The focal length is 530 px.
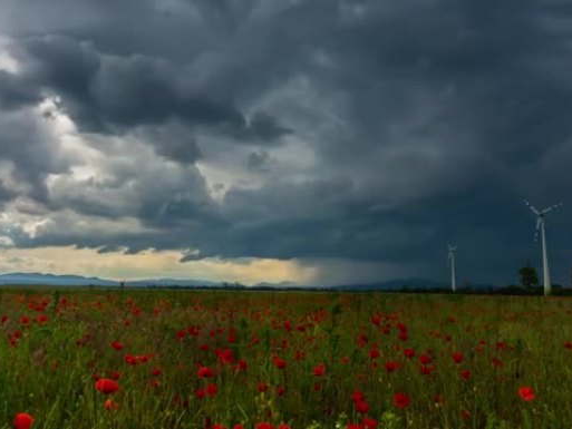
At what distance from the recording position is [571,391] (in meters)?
6.05

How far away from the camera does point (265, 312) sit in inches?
503

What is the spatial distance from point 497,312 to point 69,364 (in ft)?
44.2

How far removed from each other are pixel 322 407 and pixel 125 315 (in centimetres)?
657

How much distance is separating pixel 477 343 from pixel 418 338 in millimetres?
1118

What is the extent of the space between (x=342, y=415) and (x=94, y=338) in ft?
18.0

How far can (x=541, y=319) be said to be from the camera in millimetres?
14811

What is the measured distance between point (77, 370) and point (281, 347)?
364 centimetres

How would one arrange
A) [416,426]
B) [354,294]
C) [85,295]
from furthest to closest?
[354,294]
[85,295]
[416,426]

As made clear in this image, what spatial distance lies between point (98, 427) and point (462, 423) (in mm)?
3096

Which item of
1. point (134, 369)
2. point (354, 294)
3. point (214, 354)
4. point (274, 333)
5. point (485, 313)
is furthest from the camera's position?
point (354, 294)

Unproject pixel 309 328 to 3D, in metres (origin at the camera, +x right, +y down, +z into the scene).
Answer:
(0.44, 2.14, 9.98)

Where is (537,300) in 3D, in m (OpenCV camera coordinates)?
(12.11, 4.14, 25.53)

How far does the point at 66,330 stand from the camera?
8.17 meters

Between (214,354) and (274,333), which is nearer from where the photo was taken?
(214,354)

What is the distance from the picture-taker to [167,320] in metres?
10.5

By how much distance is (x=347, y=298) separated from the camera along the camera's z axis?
20.7 m

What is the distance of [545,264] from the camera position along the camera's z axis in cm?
5912

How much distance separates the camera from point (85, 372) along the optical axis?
562 centimetres

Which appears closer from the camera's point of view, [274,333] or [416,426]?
[416,426]

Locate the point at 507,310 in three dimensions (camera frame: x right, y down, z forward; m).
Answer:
(7.36, 3.19, 17.62)

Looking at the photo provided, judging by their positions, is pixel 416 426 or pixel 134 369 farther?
pixel 134 369

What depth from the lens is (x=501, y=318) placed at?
48.2ft
